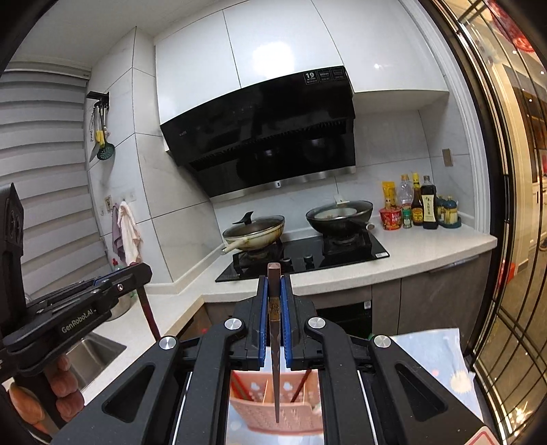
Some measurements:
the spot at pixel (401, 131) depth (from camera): 101.9 centimetres
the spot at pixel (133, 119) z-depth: 69.9 centimetres
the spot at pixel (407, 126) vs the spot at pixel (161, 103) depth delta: 16.0 centimetres
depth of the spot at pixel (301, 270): 83.0 centimetres
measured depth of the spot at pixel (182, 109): 83.0 centimetres
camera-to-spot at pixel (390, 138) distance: 104.6 centimetres
